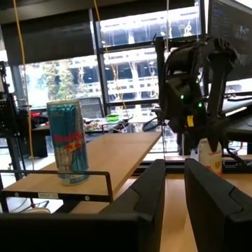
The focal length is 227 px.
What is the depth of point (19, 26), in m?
3.243
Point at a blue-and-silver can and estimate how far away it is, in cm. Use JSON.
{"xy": [68, 142], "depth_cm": 35.3}
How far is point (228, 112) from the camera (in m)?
1.101
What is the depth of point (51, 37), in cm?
332.9
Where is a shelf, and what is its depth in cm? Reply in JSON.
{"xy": [101, 157], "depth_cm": 49.4}
